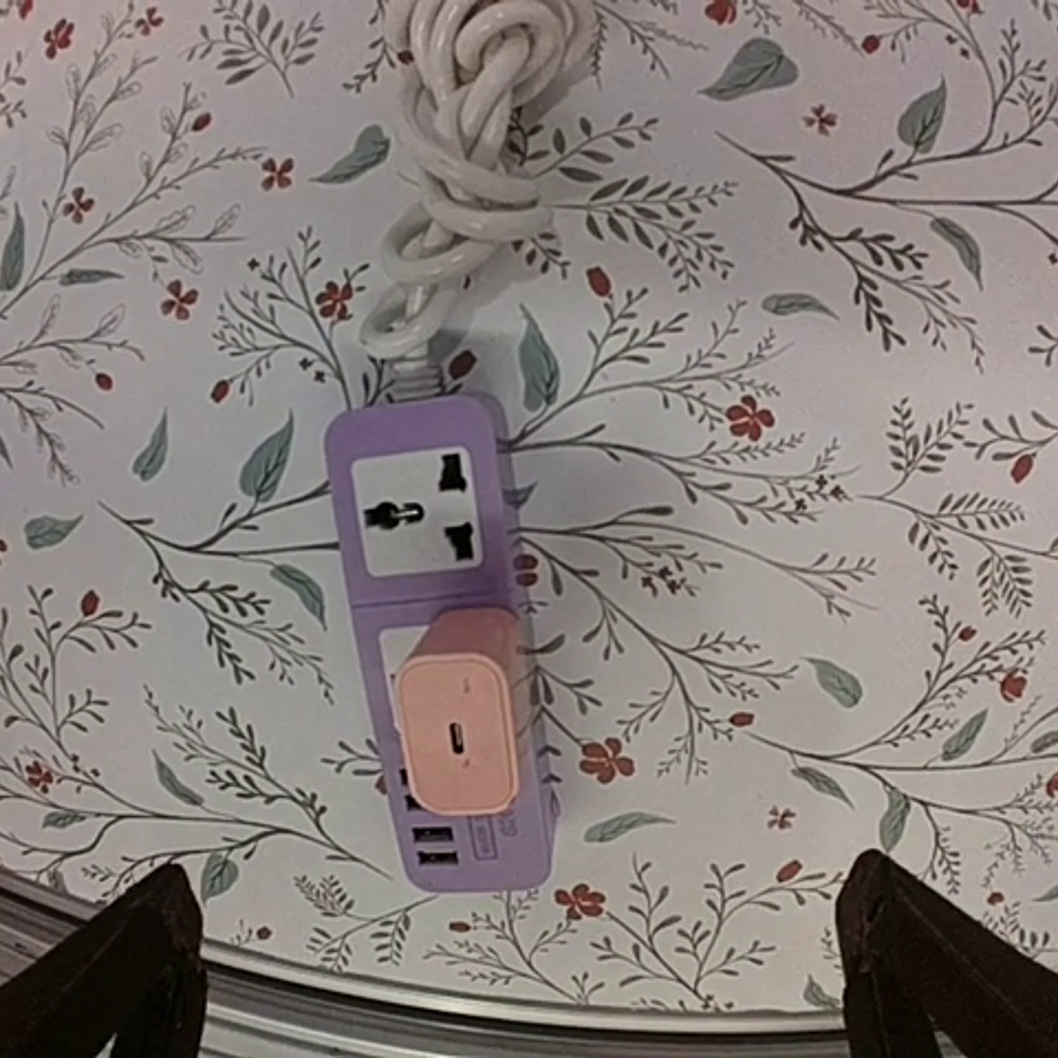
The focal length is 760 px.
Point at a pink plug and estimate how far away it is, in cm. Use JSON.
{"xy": [455, 682], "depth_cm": 17.1}
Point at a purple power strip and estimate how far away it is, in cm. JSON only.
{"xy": [426, 549], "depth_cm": 21.0}
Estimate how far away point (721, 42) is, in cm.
20.3
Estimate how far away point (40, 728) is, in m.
0.272
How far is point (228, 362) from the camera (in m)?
0.237
